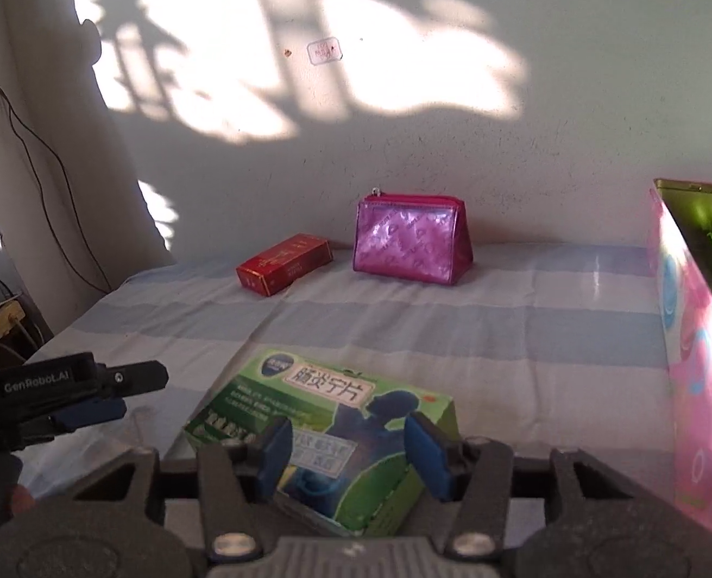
The spot at 118,449 sits 233 millimeters from the camera.
The image puts the spot at 271,256 at a depth of 416 millimeters.
From where the picture was taken, the spot at 545,10 is about 255 millimeters away.
Seen from the camera, the spot at 269,286 lies at a depth of 385 millimeters.
From the viewpoint of this photo, the spot at 295,217 is 463 millimeters away.
The estimated distance from the spot at 295,217 to the spot at 118,449 is 316 millimeters.
